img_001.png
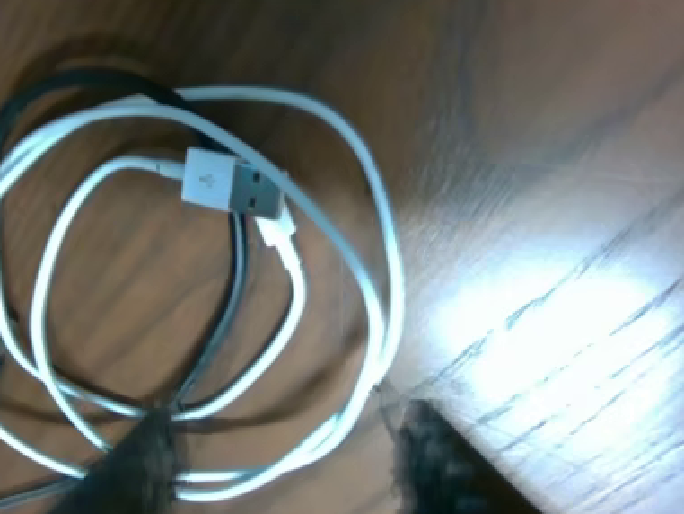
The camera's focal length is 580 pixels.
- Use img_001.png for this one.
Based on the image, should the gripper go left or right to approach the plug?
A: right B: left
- B
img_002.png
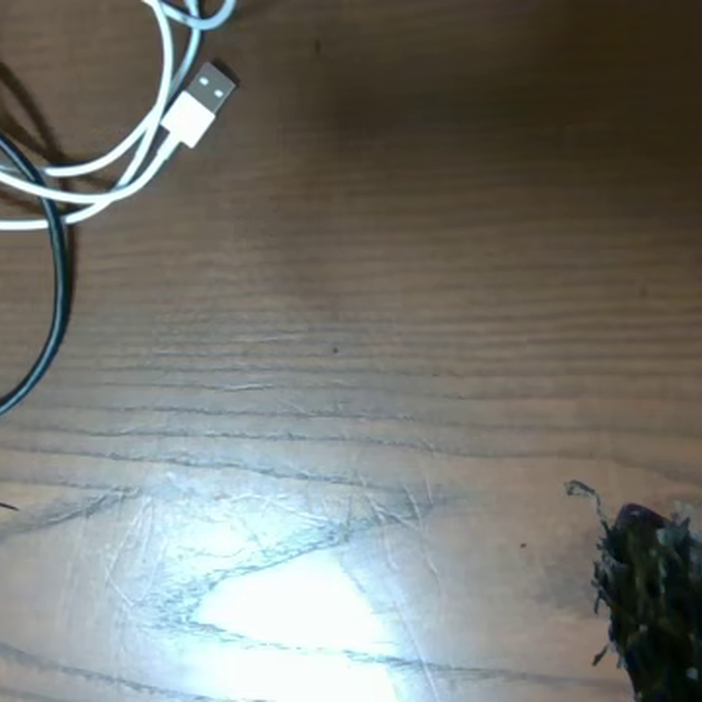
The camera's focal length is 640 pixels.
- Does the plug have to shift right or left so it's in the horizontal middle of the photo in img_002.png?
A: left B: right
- B
